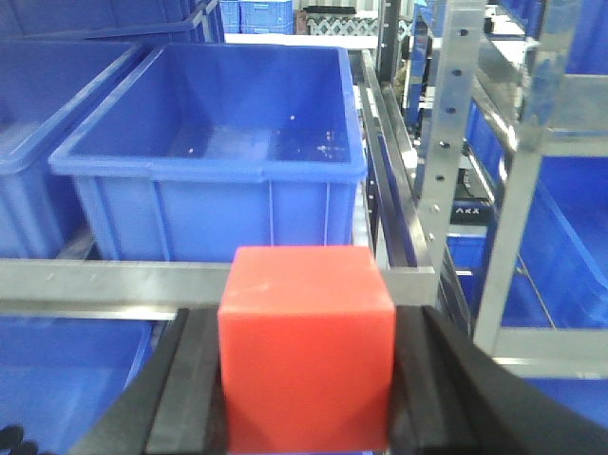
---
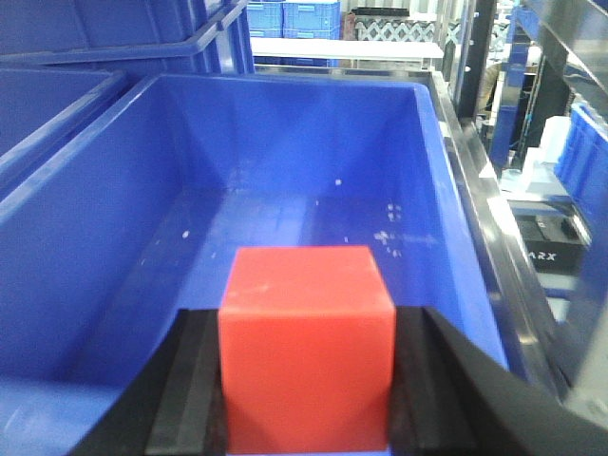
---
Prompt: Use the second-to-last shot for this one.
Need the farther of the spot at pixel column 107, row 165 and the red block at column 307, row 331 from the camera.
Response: spot at pixel column 107, row 165

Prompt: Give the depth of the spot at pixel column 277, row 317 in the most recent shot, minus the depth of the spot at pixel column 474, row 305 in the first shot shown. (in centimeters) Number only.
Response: -64.4

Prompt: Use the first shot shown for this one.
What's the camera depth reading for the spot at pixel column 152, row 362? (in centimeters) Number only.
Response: 9.3

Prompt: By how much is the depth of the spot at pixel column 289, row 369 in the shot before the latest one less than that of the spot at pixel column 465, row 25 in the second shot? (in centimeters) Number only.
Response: 80.6

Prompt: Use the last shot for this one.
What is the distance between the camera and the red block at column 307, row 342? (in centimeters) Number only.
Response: 9.1

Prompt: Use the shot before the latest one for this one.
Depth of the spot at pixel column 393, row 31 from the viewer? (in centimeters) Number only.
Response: 121.8

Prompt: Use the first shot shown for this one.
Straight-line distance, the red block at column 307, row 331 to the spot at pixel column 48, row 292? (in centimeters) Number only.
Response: 65.9

